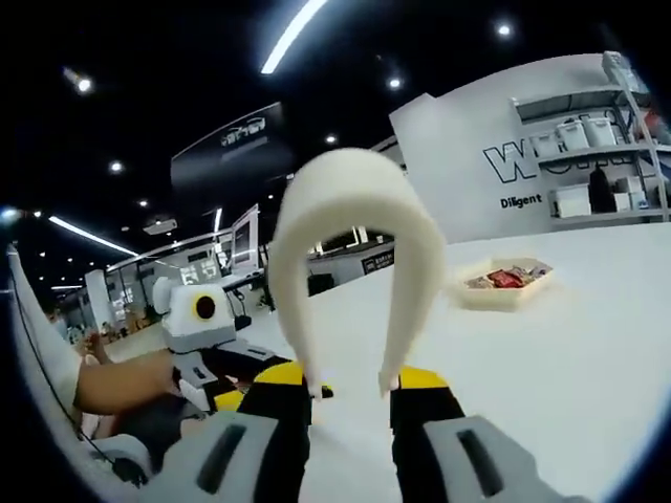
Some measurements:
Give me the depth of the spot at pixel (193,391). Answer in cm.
roughly 12.7 cm
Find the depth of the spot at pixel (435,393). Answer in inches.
roughly 2.9 in
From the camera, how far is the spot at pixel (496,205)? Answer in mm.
roughly 2029 mm
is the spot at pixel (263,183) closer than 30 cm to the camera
no
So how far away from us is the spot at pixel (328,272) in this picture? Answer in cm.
roughly 270.8 cm
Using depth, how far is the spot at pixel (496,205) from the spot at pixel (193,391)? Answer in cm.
roughly 273.1 cm
